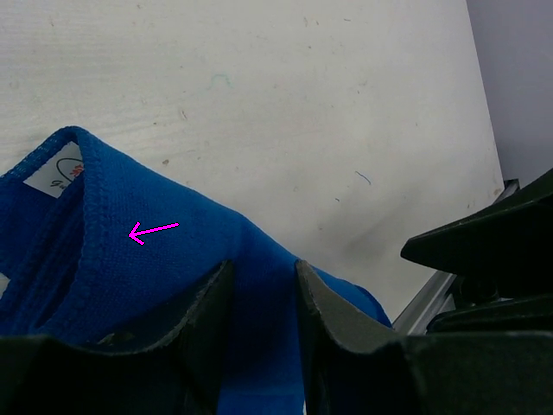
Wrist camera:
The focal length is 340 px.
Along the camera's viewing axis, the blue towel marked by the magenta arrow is ten centimetres out.
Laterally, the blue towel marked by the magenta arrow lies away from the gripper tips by four centimetres to the left.
